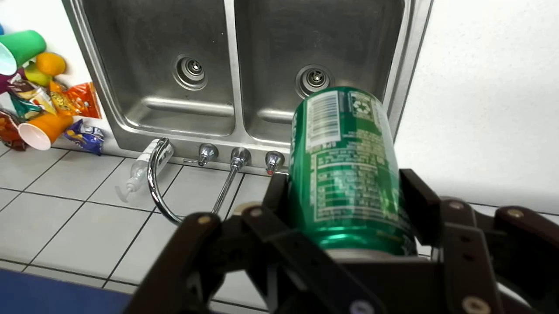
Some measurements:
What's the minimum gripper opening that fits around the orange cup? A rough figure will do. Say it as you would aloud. eight centimetres
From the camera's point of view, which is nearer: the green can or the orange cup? the green can
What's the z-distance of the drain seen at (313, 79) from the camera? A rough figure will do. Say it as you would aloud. eighty-eight centimetres
